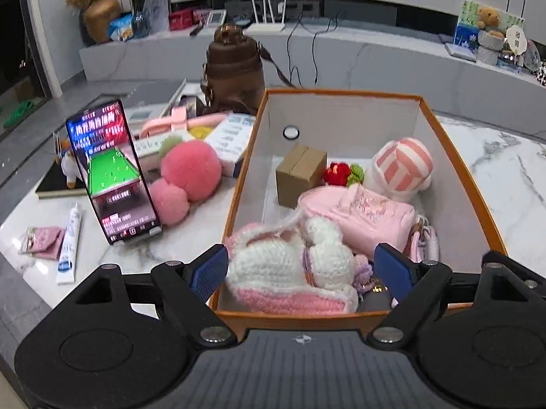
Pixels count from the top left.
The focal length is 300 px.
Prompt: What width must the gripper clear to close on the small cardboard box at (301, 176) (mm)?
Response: 56 millimetres

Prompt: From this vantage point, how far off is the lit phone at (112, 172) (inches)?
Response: 11.1 inches

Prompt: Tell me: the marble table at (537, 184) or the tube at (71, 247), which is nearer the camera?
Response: the tube

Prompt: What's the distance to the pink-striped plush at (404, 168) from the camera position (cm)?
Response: 28.7 centimetres

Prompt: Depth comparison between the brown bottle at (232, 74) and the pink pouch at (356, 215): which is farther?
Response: the brown bottle

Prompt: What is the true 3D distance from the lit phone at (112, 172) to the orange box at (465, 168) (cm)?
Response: 37.3 centimetres

